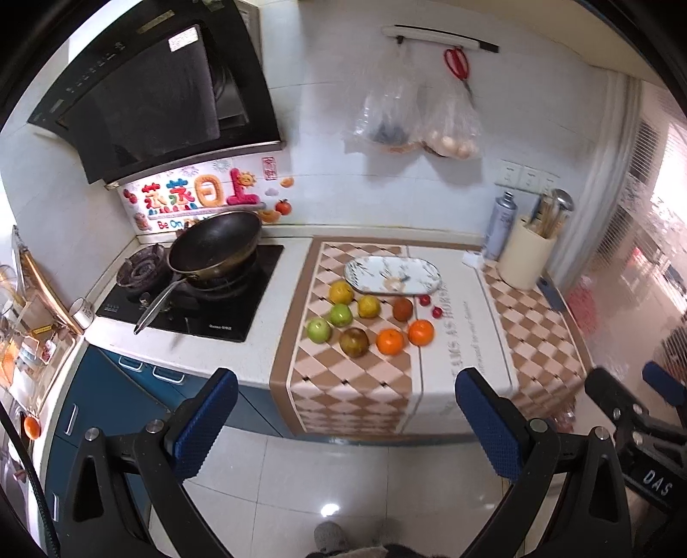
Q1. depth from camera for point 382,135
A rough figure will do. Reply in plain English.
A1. 56 centimetres.

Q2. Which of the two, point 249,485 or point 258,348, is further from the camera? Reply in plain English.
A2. Point 249,485 is further away.

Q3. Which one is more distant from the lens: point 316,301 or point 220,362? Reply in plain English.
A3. I'd go with point 316,301.

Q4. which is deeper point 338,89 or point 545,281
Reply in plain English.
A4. I'd go with point 545,281.

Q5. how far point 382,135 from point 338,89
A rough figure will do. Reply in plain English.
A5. That's roughly 21 centimetres.

